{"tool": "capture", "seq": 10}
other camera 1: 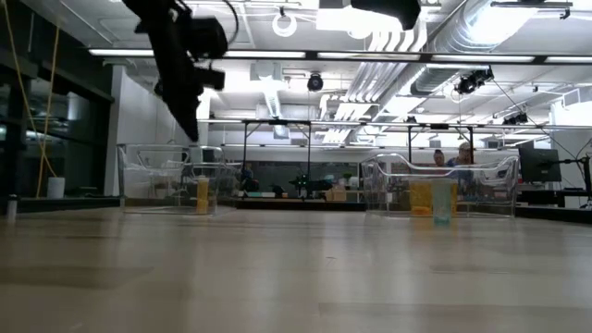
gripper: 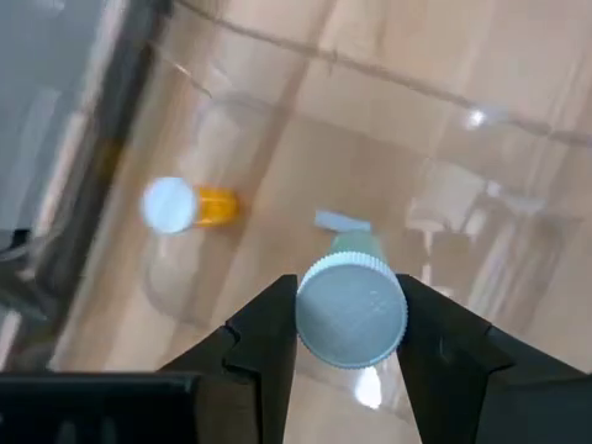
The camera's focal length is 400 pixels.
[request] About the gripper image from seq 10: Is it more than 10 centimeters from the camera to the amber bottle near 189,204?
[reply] yes
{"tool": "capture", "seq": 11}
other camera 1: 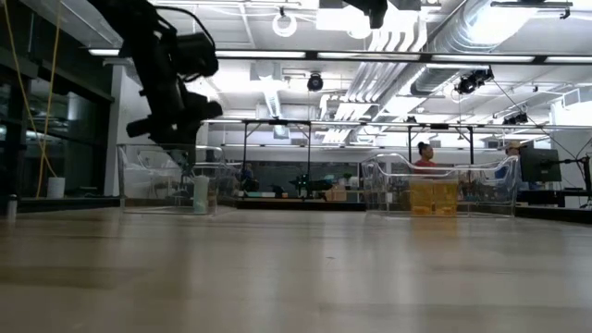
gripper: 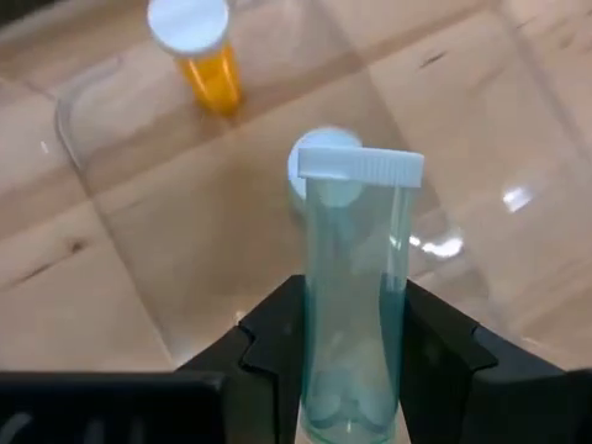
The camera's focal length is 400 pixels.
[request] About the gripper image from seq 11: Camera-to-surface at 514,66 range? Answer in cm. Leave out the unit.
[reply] 20.6
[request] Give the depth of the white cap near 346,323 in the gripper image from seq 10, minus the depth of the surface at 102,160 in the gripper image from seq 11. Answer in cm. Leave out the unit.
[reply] -11.0
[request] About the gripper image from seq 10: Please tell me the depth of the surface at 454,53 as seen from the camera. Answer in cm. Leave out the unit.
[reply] 22.2
